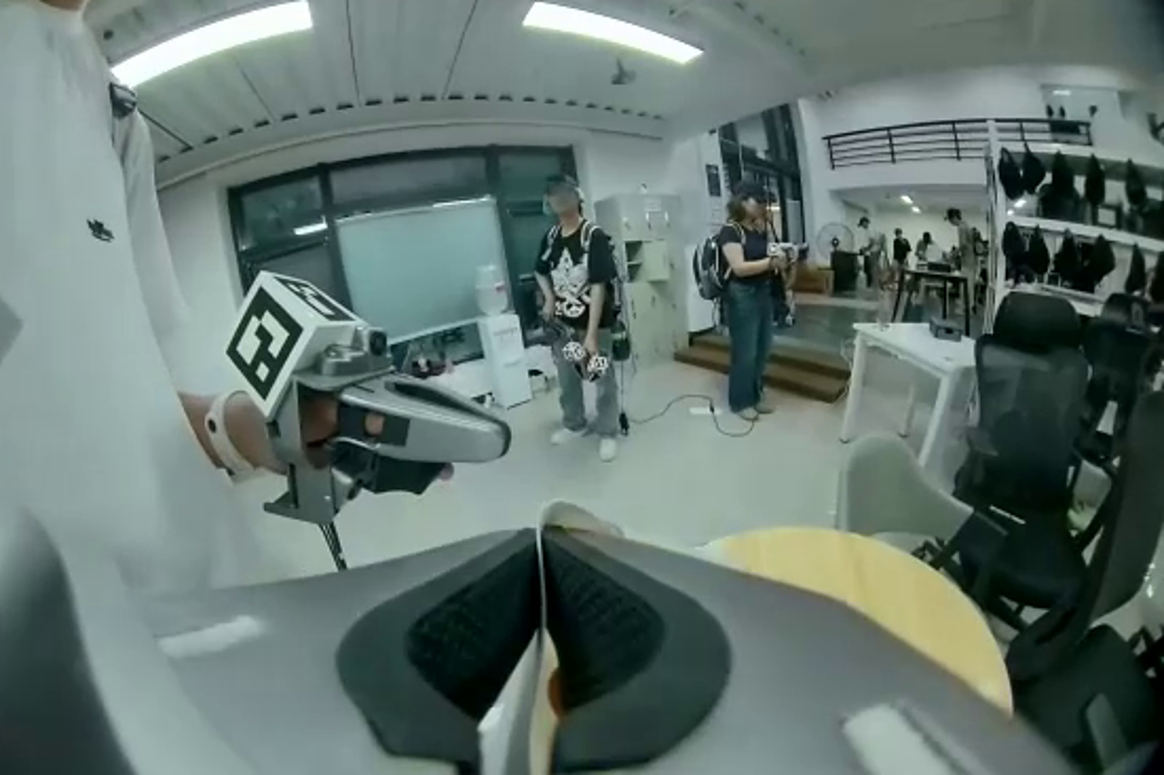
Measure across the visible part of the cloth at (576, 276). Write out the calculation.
Actual span ≈ 51.4 cm
Opposite edges: (569, 236), (586, 323)
Apparent span = √((586 − 569)² + (323 − 236)²) = 89 px
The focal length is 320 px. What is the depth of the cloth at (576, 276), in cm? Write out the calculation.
Distance from the camera = focal length × actual span ÷ apparent span = 320 × 51.4 ÷ 89 = 184.8 cm
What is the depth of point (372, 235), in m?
2.742
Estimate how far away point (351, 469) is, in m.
0.189
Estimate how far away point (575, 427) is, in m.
2.331
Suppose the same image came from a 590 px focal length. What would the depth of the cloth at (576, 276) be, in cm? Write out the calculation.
Distance from the camera = focal length × actual span ÷ apparent span = 590 × 51.4 ÷ 89 = 340.7 cm
